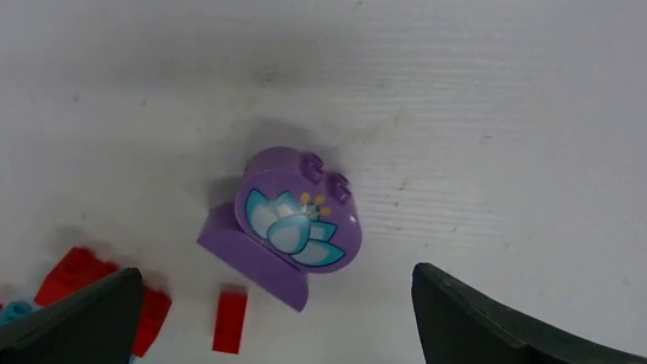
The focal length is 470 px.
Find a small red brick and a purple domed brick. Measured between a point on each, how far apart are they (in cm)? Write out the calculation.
Small red brick: at (229, 319), depth ~ 26.2 cm
Purple domed brick: at (296, 223), depth ~ 21.3 cm
Offset in the image plane ~ 6.6 cm
Depth offset = 26.2 - 21.3 = 4.9 cm
Straight-line distance = sqrt(offset in the image plane**2 + depth offset**2) = sqrt(6.6**2 + 4.9**2) = 8.2 cm
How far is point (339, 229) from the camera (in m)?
0.214
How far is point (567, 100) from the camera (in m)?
0.217
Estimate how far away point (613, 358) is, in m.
0.074
